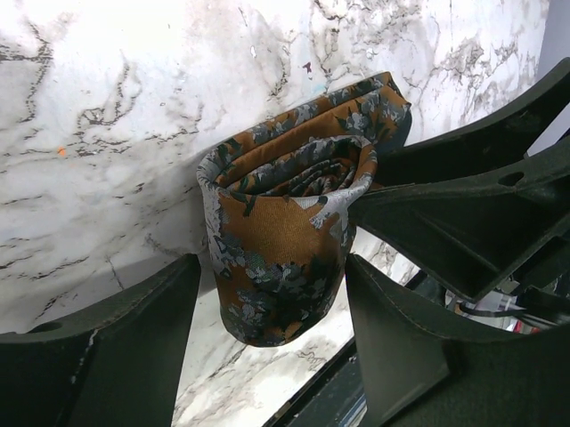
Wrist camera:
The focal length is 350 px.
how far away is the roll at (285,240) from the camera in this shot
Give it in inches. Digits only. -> 4.9
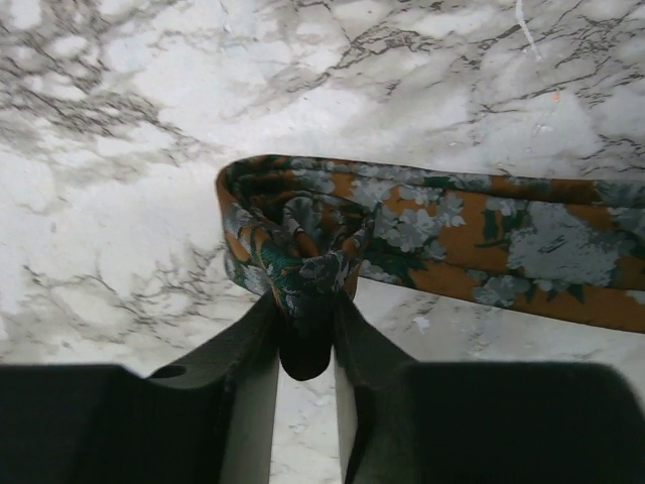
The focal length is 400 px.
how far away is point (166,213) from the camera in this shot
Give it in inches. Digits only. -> 8.4
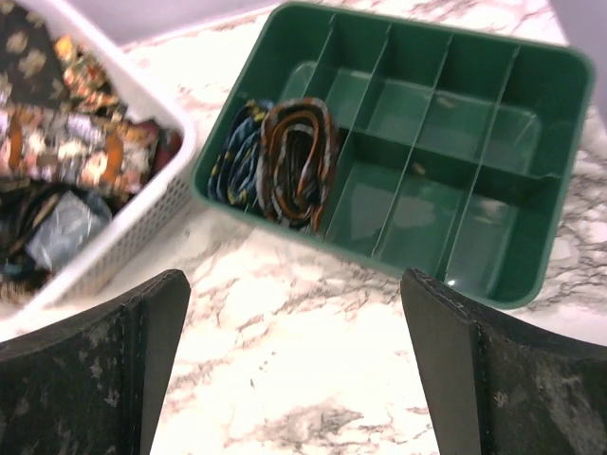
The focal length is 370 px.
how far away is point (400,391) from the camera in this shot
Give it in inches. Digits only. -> 13.5
